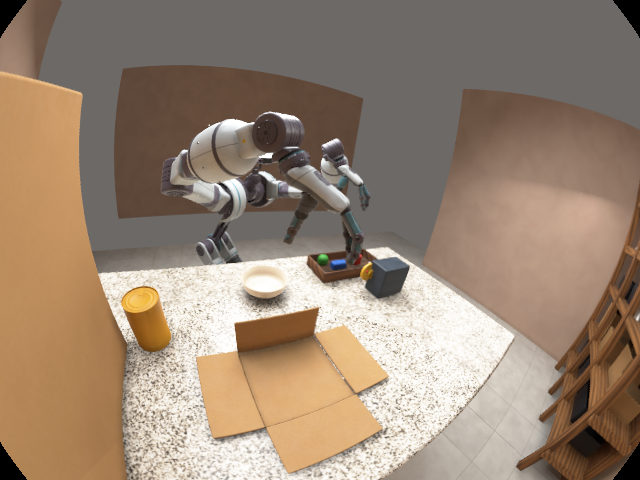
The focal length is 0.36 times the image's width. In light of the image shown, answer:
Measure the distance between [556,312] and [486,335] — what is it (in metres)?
2.50

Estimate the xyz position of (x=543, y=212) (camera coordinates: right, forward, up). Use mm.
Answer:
(2699, 1796, 332)

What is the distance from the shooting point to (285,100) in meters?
4.07

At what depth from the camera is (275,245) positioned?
11.358ft

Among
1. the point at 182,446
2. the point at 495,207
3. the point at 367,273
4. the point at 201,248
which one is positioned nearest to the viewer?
the point at 182,446

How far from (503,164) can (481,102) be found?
98.4cm

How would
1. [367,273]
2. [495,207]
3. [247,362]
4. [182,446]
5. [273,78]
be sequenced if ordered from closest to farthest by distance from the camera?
[182,446], [247,362], [367,273], [495,207], [273,78]

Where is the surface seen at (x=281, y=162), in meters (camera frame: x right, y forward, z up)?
(-0.072, 0.404, 0.144)

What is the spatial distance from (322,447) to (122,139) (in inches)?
197.18

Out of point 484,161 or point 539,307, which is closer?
point 539,307

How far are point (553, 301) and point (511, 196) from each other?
1.46m

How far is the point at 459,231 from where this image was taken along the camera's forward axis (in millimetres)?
2948

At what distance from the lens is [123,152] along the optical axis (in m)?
2.94

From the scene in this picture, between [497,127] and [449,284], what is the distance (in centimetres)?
243.3

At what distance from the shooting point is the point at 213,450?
26.4cm

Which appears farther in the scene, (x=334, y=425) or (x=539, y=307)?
(x=539, y=307)

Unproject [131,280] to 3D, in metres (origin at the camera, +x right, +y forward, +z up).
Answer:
(-0.709, 0.643, -0.152)

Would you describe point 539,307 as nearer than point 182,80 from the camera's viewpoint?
Yes

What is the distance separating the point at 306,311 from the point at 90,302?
0.50 metres

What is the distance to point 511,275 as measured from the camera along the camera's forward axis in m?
2.23

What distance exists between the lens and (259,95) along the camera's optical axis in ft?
12.43

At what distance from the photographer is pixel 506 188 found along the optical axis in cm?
222.7

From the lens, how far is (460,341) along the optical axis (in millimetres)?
636
